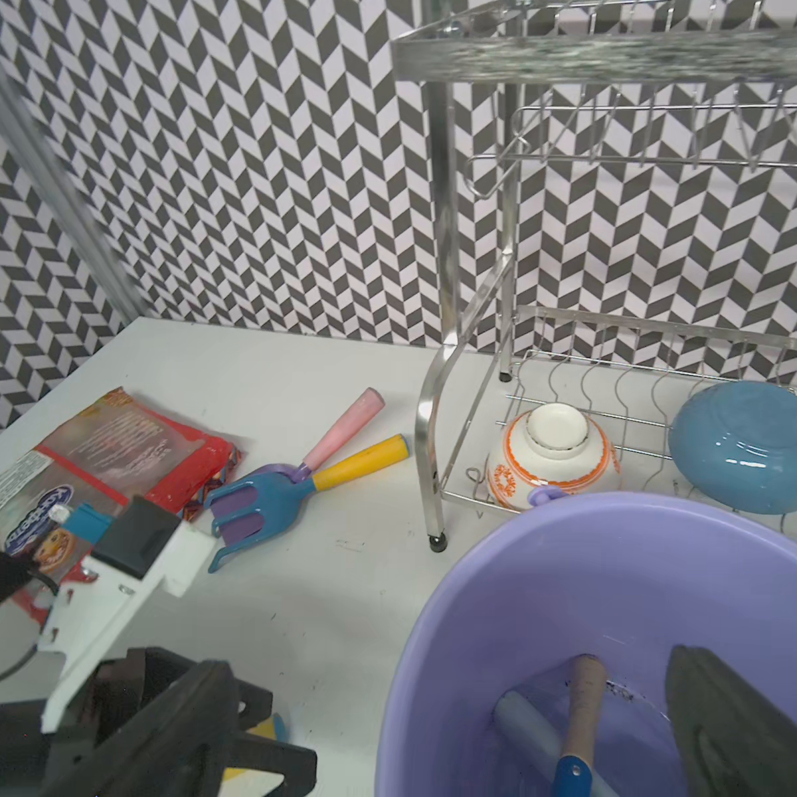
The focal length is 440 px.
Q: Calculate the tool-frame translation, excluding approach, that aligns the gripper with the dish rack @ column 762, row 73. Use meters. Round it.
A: right: 0.10 meters, up: 0.12 meters
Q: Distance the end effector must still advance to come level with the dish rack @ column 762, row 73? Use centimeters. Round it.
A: roughly 10 centimeters
